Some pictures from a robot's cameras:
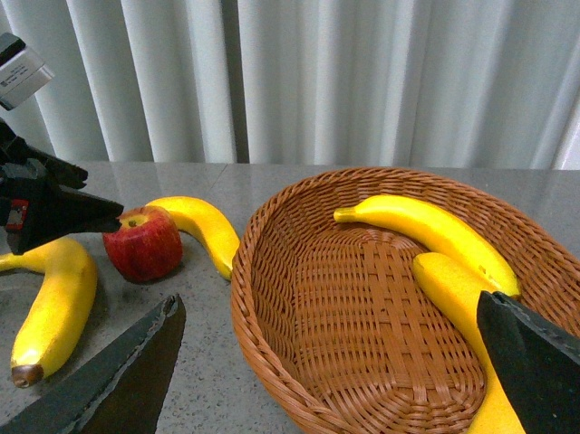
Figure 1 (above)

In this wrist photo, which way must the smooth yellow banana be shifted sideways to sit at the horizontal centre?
right
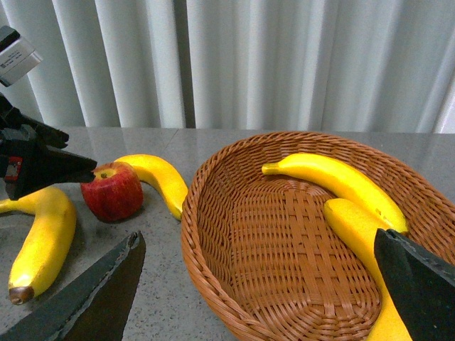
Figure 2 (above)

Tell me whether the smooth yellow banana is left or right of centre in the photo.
left
